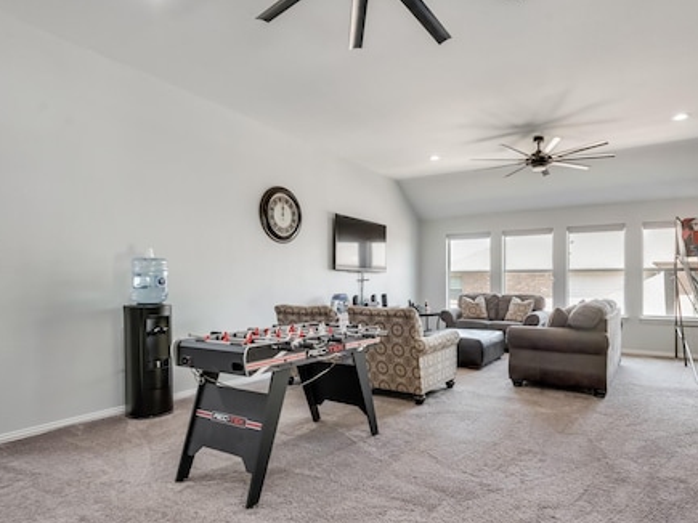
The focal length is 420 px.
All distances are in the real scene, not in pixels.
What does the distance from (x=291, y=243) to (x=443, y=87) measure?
101 inches

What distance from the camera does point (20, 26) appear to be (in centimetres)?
338

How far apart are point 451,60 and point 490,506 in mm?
3187

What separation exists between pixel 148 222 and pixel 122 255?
1.25 feet

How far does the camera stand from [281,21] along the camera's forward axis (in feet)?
10.1

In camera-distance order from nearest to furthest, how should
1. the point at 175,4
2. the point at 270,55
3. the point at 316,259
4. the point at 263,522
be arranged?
the point at 263,522, the point at 175,4, the point at 270,55, the point at 316,259

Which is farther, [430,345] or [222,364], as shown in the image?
[430,345]

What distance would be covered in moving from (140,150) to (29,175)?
2.83 ft

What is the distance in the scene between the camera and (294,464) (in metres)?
2.55

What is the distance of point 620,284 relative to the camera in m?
6.32

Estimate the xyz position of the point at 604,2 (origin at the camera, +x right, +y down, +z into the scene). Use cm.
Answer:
(163, -164, 259)

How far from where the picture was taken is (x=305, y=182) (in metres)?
5.64

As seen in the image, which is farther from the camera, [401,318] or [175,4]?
[401,318]

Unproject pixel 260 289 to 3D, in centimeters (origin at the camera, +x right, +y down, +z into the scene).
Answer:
(-97, 33, 497)

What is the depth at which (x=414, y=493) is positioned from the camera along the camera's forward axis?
83.8 inches

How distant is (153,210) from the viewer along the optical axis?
4.06 meters

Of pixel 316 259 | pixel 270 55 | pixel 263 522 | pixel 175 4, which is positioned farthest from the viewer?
pixel 316 259

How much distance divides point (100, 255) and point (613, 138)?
18.4 ft

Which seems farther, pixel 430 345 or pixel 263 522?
pixel 430 345

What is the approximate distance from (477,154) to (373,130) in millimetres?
1719

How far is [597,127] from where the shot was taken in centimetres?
460

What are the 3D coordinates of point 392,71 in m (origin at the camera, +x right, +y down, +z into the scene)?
(0.40, -1.61, 3.66)

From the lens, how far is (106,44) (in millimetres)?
3578
